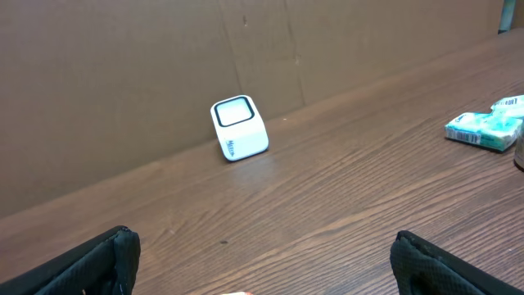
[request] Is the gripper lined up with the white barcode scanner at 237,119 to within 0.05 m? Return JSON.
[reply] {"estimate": false}
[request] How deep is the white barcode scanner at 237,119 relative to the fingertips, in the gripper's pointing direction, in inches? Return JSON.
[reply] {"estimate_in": 16.3}
